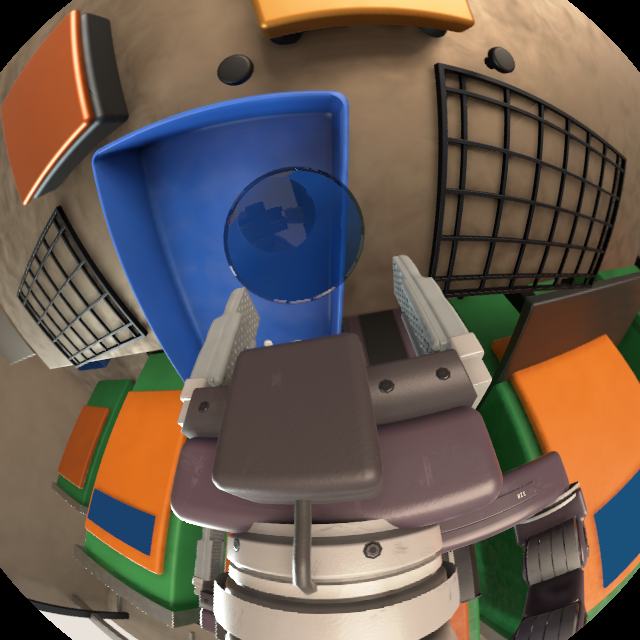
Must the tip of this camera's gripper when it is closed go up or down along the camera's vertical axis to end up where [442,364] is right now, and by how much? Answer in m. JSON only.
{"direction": "down", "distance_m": 0.034}

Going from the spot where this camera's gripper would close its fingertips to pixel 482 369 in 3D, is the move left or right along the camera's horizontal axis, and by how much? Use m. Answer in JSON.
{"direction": "right", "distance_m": 0.057}

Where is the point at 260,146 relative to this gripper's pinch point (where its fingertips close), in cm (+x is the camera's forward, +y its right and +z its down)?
(5.0, -6.4, -16.3)

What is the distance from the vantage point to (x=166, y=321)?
0.291 m

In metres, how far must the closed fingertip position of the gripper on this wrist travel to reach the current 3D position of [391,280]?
0.201

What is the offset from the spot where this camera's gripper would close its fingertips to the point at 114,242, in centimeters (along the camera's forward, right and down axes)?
(2.5, -21.5, -6.0)

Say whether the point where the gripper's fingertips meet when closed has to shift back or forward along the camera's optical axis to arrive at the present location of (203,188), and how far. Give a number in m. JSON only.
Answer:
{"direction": "forward", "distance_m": 0.075}

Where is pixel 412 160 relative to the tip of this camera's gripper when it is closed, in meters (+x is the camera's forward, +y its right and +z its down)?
(0.065, 0.104, -0.160)

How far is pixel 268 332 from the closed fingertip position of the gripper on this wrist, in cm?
24.2

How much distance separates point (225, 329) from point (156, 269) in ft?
0.745

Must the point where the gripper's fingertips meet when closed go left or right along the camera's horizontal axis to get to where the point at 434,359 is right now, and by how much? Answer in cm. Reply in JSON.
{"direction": "right", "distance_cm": 3.5}

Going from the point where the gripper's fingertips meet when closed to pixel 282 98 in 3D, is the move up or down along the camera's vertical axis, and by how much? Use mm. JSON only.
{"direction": "up", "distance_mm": 138}

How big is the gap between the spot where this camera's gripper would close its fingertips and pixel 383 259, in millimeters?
182

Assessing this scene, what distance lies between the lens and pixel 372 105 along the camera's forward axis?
0.182 m

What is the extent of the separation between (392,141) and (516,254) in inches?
10.43

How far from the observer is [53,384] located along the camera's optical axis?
1737 mm

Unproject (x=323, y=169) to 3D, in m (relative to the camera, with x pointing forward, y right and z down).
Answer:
(0.228, 0.004, -0.162)

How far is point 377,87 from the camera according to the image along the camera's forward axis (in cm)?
16.7

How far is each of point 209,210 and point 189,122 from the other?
0.116 metres

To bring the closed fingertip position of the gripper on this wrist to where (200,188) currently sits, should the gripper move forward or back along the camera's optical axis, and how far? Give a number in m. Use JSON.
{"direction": "forward", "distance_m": 0.075}
